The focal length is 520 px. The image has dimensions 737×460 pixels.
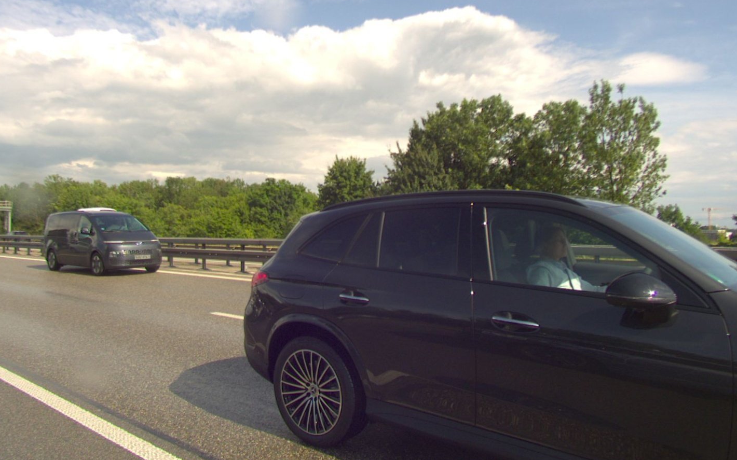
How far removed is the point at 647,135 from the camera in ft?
113

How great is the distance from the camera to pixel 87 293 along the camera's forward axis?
10.9 m

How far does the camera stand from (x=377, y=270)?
12.7 feet

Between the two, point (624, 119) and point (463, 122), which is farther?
point (463, 122)

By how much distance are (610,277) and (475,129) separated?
37.7 metres

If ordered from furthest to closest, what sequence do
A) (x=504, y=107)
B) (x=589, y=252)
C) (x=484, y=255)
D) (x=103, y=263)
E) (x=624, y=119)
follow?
(x=504, y=107)
(x=624, y=119)
(x=103, y=263)
(x=484, y=255)
(x=589, y=252)

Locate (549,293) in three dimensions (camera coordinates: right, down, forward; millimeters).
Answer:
(1358, 464, 4108)

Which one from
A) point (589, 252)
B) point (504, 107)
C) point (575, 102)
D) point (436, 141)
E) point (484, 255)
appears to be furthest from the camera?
point (436, 141)

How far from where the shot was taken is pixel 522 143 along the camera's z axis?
1525 inches

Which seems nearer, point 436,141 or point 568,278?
point 568,278

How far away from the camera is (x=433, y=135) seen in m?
44.3

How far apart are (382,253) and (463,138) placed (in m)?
41.9

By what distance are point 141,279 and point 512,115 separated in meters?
33.0

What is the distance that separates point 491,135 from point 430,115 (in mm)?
5422

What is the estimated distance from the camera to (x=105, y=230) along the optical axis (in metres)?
16.7

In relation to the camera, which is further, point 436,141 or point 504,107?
point 436,141

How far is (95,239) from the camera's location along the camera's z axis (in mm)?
14736

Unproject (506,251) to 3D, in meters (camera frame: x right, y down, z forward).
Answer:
(0.99, 0.15, 3.89)

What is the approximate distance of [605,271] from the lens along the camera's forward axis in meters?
2.52

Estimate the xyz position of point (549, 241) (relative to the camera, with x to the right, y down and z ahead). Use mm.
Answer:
(926, 59, 2791)

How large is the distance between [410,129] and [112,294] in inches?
1471

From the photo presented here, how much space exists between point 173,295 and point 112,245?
18.6 ft

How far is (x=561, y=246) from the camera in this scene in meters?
2.74
